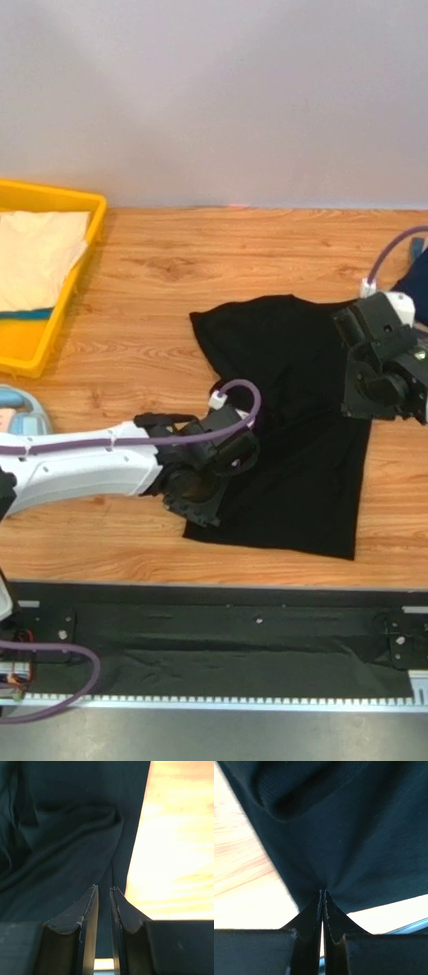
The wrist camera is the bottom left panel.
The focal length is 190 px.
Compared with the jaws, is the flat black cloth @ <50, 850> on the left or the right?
left
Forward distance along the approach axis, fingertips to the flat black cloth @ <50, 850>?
approximately 0.105 meters
